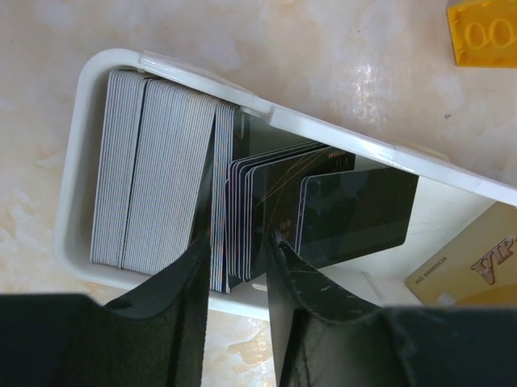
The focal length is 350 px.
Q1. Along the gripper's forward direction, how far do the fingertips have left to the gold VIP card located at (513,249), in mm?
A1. 22 mm more.

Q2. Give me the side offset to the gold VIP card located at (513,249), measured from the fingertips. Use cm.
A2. My estimate is 15.6 cm right.

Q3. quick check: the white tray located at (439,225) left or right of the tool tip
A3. Right!

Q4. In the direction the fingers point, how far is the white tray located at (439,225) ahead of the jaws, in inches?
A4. Estimated 1.9 in.

